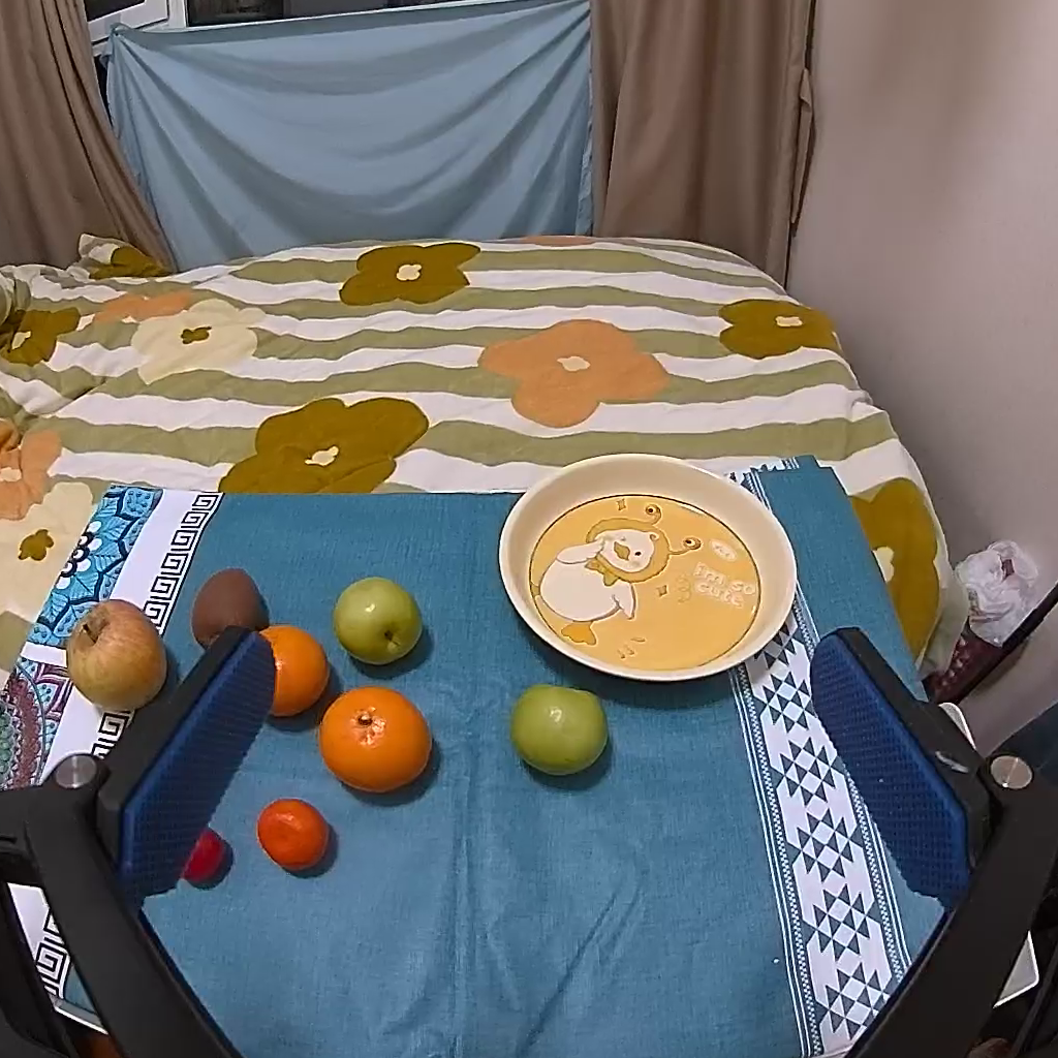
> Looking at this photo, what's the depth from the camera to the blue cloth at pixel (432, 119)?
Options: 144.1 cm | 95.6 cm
144.1 cm
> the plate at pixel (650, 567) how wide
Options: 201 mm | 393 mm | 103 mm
201 mm
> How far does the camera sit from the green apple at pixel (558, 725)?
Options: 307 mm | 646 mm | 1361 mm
307 mm
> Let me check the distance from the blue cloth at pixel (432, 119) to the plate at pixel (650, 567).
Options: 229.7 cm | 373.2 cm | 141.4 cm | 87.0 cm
141.4 cm
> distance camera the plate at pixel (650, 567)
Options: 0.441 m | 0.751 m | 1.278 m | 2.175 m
0.441 m
